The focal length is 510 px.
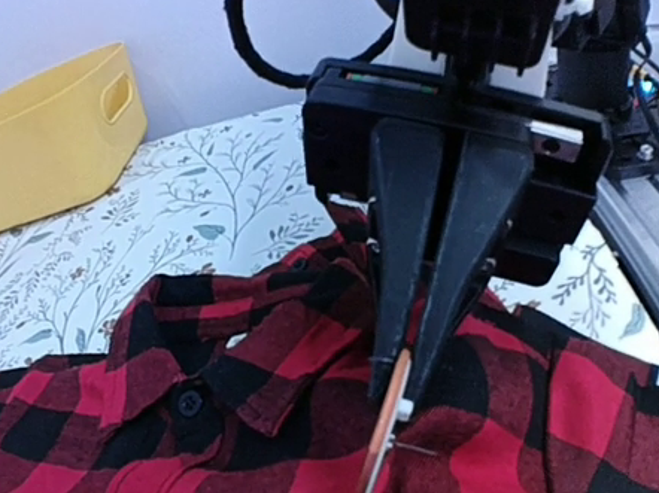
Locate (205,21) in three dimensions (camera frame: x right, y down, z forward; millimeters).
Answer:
(-141, -261, 537)

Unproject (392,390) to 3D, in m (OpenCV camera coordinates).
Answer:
(0.015, 0.033, 0.114)

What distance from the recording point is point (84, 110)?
1.382ft

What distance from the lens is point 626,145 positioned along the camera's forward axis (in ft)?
1.072

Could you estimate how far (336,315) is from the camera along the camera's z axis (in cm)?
23.2

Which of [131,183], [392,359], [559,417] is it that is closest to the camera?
[392,359]

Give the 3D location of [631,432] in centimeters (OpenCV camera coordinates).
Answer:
(12.4, 7.4, 17.4)

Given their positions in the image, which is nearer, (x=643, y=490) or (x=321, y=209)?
(x=643, y=490)

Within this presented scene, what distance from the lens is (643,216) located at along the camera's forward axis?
283mm

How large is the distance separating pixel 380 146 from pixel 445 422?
0.087 metres

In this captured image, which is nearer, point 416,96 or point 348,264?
point 416,96

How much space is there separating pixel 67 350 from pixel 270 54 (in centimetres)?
39.9

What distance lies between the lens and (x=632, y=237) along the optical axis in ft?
0.887

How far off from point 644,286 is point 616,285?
17 mm

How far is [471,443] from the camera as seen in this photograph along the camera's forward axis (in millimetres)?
153

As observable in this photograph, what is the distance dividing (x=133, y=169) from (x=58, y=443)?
13.26 inches

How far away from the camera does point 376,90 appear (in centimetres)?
15.1

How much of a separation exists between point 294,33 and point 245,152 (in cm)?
17.5

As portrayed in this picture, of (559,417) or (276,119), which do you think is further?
(276,119)

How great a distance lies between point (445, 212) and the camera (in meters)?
0.138

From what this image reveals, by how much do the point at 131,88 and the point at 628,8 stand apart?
1.618ft

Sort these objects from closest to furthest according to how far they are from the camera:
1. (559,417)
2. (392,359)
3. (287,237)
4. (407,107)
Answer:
(392,359) < (407,107) < (559,417) < (287,237)

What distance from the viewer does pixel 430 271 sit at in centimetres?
13.1
